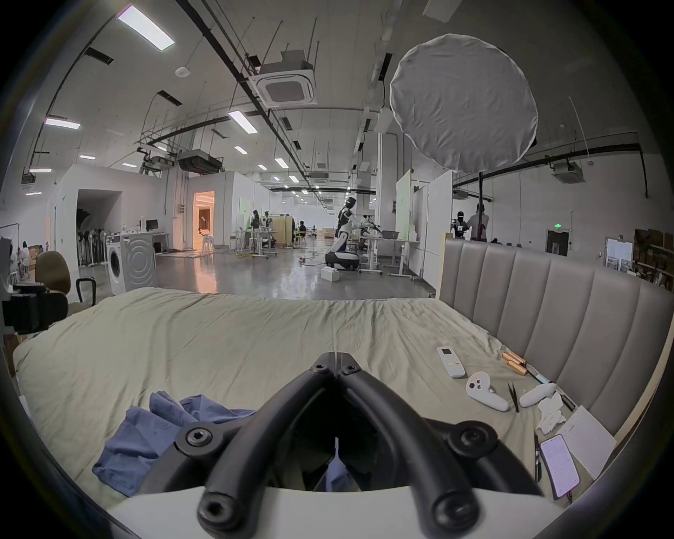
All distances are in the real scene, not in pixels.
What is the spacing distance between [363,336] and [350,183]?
24.238 feet

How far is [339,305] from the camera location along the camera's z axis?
3.099 feet

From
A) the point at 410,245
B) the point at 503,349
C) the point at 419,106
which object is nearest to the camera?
the point at 503,349

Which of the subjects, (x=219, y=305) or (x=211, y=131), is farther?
(x=211, y=131)

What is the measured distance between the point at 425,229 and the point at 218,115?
6.431 meters

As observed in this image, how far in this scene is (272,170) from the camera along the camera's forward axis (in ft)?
22.835

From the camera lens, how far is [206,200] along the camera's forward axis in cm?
621.1

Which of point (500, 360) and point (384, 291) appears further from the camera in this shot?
point (384, 291)

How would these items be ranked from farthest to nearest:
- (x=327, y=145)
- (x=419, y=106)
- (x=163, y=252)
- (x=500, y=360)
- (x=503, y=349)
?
(x=327, y=145) > (x=163, y=252) > (x=419, y=106) > (x=503, y=349) > (x=500, y=360)

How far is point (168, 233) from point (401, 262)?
7629mm

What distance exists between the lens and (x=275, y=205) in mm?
7081

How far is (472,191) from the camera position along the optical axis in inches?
283.83

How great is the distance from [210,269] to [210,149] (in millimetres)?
4826

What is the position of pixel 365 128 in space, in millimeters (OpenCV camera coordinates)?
(943, -4723, 5527)

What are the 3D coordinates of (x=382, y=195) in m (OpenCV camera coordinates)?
(1.342, -2.203, 5.530)

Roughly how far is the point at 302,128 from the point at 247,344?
24.419ft

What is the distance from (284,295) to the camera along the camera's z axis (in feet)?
8.438

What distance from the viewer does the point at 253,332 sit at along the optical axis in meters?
0.634

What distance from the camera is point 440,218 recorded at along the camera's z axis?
2.607m

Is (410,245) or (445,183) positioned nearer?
(445,183)

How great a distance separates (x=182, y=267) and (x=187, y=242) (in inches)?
125.31

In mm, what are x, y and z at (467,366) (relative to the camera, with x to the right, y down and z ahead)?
(376, 280, 455)

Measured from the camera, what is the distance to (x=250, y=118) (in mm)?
4150
